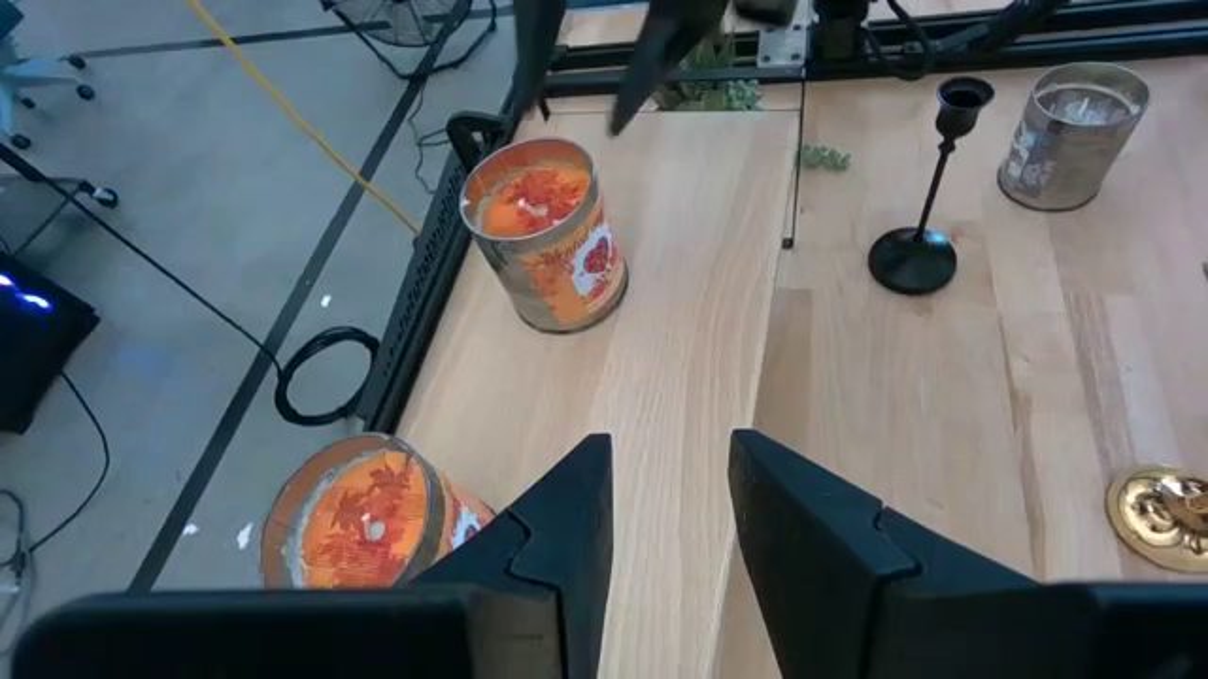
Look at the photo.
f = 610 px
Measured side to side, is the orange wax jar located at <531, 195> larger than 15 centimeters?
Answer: Nope.
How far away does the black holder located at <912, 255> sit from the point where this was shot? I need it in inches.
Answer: 20.2
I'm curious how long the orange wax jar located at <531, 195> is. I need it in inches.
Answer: 4.3
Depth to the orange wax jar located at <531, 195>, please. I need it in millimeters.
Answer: 330
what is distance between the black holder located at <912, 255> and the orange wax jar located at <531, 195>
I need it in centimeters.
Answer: 35.1
